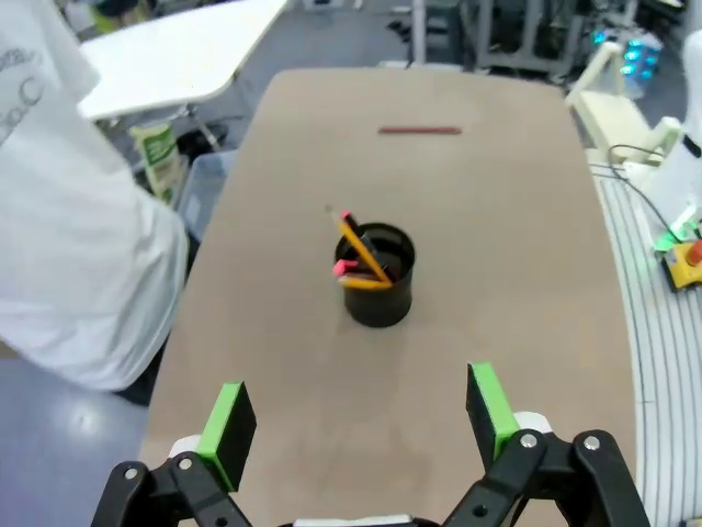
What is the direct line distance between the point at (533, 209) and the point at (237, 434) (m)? roughly 0.539 m
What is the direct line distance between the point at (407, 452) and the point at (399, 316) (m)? roughly 0.157 m
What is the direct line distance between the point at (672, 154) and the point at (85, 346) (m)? roughly 1.079 m
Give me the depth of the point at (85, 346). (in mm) roughly 485 mm
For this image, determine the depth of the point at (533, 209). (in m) roughly 0.542 m
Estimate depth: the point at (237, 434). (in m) roughly 0.124 m
